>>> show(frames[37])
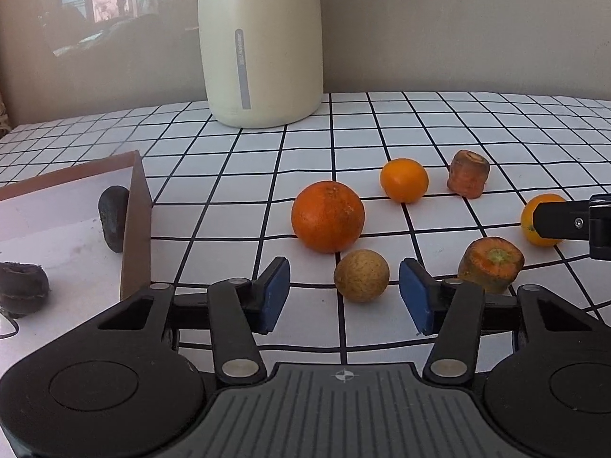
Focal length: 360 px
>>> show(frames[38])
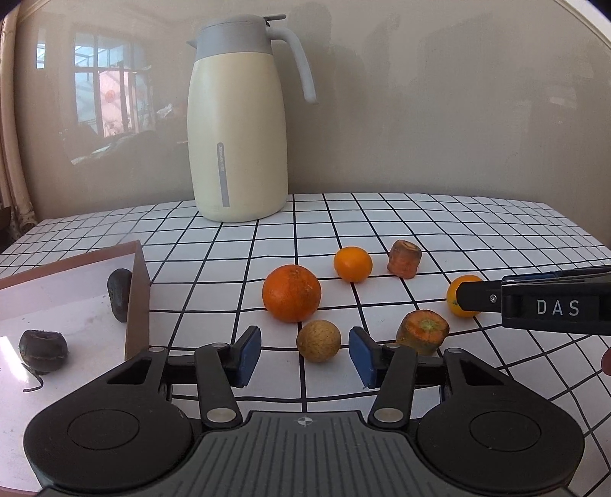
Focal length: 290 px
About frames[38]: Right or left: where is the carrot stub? right
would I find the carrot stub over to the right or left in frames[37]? right
